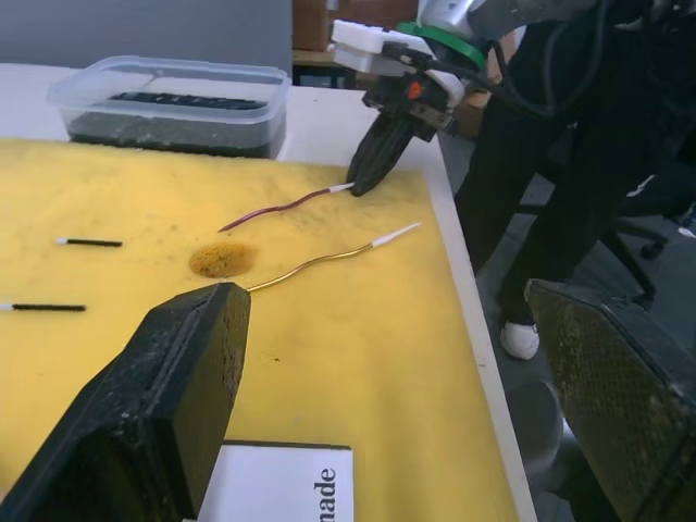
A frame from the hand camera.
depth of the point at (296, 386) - 0.20 m.
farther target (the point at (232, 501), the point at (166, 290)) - The point at (166, 290).
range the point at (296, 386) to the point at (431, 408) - 0.06 m.
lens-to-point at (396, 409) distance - 0.20 m.
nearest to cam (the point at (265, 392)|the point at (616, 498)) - The point at (616, 498).
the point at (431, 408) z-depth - 0.20 m.
